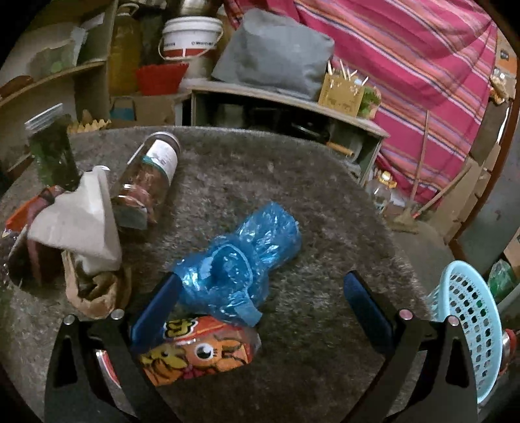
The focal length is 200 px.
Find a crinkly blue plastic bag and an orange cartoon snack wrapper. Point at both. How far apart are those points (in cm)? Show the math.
Crinkly blue plastic bag: pixel (224, 281), depth ≈ 10.7 cm
Orange cartoon snack wrapper: pixel (203, 346), depth ≈ 9.4 cm
Offset in the image plane ≈ 4.1 cm
Depth offset = 10.7 − 9.4 = 1.3 cm
Distance = √(offset in the image plane² + depth offset²) = √(4.1² + 1.3²) = 4.3 cm
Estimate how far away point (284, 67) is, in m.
0.595
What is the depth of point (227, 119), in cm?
76.6
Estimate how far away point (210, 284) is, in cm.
10.6
